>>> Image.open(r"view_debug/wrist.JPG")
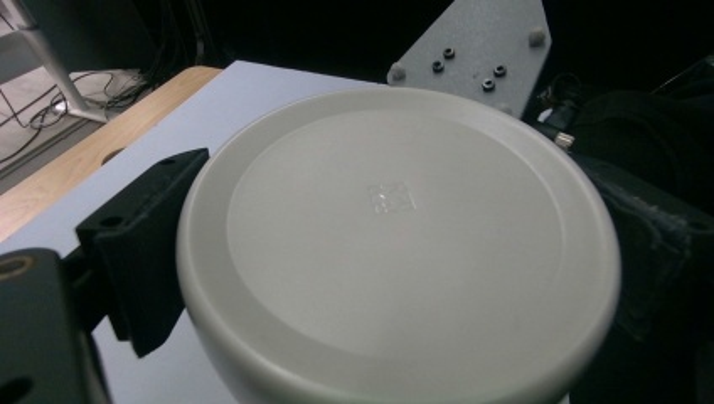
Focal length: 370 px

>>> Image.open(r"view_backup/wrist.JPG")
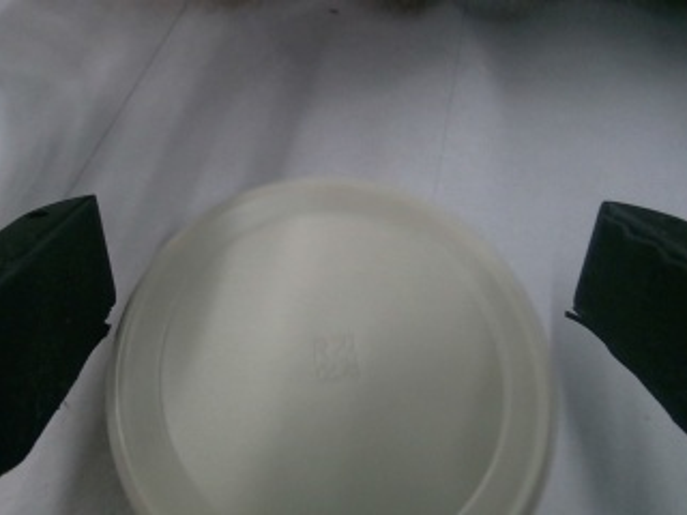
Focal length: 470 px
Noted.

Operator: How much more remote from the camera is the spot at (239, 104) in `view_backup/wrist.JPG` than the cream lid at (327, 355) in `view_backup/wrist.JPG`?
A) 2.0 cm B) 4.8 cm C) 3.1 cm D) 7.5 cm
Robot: C) 3.1 cm
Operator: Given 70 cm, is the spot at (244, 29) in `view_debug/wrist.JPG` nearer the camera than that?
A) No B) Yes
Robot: A) No
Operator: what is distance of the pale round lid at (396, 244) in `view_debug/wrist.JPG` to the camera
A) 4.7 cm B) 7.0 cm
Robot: B) 7.0 cm
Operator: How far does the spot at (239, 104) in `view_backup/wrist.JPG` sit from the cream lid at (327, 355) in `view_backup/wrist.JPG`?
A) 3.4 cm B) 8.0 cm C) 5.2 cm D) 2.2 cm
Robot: B) 8.0 cm
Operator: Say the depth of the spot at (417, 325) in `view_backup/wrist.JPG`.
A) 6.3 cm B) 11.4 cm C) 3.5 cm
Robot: B) 11.4 cm
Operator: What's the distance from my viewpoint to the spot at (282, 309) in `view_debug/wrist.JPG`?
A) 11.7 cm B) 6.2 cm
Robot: B) 6.2 cm
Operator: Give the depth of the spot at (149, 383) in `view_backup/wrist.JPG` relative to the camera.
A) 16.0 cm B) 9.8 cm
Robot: B) 9.8 cm
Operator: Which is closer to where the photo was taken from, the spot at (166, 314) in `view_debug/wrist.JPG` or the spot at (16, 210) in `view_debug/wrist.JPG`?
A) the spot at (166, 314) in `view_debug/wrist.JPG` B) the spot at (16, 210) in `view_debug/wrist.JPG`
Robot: A) the spot at (166, 314) in `view_debug/wrist.JPG`
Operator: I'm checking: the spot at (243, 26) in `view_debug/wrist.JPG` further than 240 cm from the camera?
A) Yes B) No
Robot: B) No
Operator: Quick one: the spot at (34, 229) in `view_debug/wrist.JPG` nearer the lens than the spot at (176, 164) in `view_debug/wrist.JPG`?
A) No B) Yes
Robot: A) No
